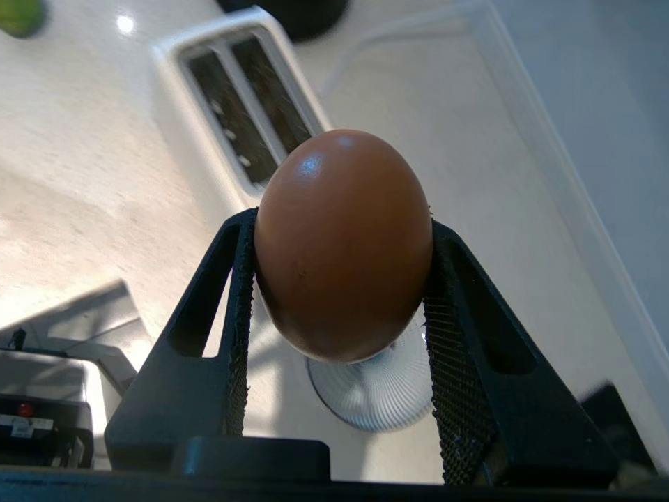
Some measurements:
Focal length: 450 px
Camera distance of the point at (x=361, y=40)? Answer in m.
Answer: 0.61
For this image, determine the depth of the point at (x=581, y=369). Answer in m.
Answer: 0.64
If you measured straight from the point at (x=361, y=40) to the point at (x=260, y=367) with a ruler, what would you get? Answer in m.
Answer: 0.45
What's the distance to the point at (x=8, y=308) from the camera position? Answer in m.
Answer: 0.43
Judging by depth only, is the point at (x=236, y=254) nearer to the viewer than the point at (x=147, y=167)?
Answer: Yes.
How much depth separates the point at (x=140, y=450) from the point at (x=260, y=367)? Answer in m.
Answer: 0.44
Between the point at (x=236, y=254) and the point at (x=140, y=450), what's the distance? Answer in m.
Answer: 0.05
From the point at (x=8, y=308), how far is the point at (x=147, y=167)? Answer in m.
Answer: 0.21
